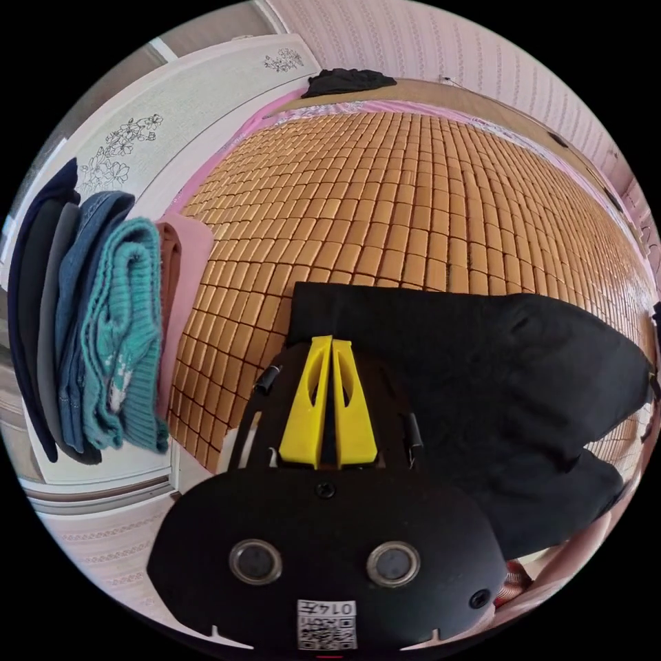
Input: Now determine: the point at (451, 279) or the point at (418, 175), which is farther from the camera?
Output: point at (418, 175)
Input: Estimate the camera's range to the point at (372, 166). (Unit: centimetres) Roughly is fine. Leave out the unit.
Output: 26
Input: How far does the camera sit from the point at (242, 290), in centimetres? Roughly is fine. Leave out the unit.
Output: 26
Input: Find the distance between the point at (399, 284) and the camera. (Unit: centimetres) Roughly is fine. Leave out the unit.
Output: 21
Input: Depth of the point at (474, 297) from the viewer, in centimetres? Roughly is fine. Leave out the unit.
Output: 18
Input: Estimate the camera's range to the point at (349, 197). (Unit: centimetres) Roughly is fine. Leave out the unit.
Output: 25
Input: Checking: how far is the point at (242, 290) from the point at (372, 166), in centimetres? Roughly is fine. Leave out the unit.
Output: 31
